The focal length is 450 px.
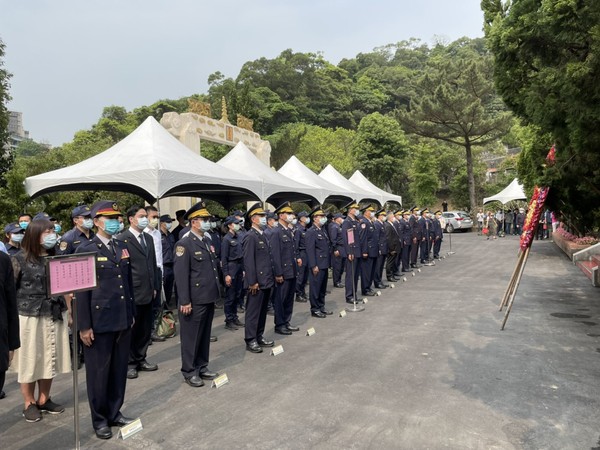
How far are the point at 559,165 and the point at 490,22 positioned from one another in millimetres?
3565

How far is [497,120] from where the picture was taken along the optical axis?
106 ft

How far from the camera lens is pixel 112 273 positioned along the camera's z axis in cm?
405

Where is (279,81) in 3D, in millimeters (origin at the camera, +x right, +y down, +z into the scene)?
(-2487, -17411, 54625)

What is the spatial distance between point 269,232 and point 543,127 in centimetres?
426

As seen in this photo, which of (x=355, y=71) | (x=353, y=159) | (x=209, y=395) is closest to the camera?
(x=209, y=395)

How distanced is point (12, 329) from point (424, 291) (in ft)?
30.3

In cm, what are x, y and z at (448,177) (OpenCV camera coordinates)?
(1590, -509, 4822)

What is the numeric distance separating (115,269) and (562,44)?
589cm

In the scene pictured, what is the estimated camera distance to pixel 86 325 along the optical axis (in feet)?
12.5

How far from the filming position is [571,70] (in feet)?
15.3

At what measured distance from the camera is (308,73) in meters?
55.9

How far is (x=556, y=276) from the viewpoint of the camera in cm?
1268

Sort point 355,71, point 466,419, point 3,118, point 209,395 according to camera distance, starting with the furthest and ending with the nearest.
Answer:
point 355,71 > point 3,118 > point 209,395 > point 466,419

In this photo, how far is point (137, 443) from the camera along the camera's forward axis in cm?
378

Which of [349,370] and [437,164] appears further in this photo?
[437,164]

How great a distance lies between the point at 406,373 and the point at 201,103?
43.4ft

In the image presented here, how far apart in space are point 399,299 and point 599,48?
6.49 metres

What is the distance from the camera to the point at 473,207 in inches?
1401

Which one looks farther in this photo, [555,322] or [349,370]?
[555,322]

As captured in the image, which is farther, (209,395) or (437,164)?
(437,164)

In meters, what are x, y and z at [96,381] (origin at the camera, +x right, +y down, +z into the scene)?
(-1.74, 1.34, 3.86)

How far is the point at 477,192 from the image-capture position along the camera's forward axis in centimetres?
4391
